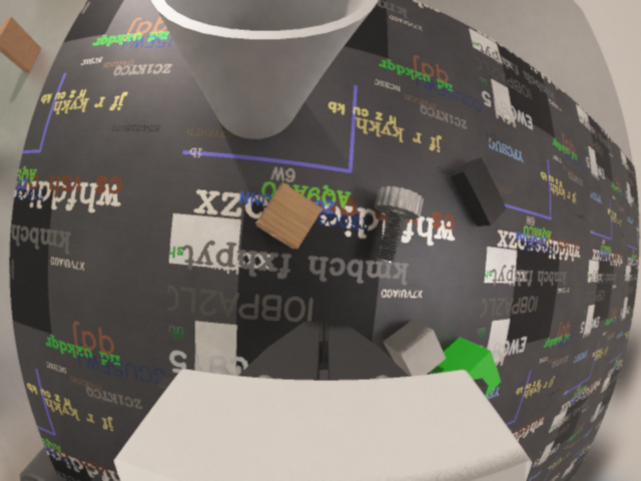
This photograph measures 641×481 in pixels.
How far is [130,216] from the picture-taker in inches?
5.70

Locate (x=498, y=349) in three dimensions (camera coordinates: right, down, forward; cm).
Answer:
(16.2, 9.9, 20.8)

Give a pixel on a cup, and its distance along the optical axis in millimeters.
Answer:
(259, 60), 70 millimeters

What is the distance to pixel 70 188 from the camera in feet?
0.437

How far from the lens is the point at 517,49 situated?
4.510 feet

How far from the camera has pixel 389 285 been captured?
0.596ft

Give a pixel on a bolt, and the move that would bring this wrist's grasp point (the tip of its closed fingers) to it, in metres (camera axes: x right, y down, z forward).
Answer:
[397,209], offset (0.044, -0.064, 0.026)

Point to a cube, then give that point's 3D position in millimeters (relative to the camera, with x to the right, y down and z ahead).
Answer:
[470, 362], at (105, 85, 165)

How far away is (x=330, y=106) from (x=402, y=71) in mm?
73

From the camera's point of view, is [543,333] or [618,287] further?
[618,287]

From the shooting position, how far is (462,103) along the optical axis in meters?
0.200

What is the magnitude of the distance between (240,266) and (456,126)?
193mm

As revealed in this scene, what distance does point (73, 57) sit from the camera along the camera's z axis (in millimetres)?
127

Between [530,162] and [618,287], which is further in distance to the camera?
[618,287]

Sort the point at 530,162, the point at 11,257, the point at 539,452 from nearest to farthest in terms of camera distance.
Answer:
the point at 11,257
the point at 530,162
the point at 539,452

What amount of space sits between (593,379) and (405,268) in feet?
1.586

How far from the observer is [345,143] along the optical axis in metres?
0.175

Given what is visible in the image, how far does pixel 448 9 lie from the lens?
4.025ft

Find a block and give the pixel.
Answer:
(288, 216)

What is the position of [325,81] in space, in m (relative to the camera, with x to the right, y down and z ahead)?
(0.003, -0.109, 0.173)

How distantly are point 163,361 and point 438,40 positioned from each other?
33.7cm
